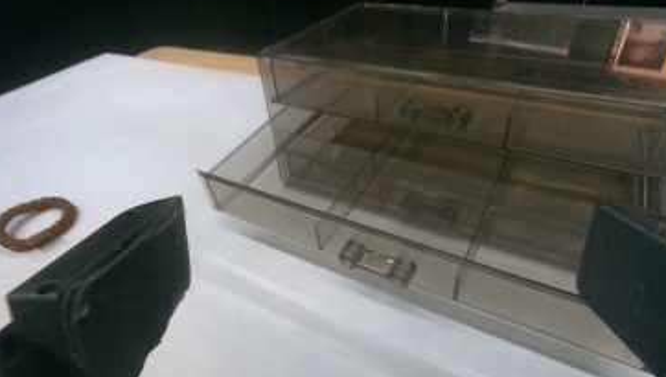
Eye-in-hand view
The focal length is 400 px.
<question>Please tell me the depth of pixel x=243, y=10 as seen from the camera. [mm] No need to be exact. Format: JSON</question>
<answer>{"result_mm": 1439}</answer>
<question>distance from pixel x=269, y=337 to pixel x=194, y=24, in mm? No need to be exact. Format: JSON</question>
<answer>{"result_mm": 1526}</answer>
<question>is pixel x=646, y=331 nearer to camera compared to pixel x=411, y=320
Format: JSON</question>
<answer>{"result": true}</answer>
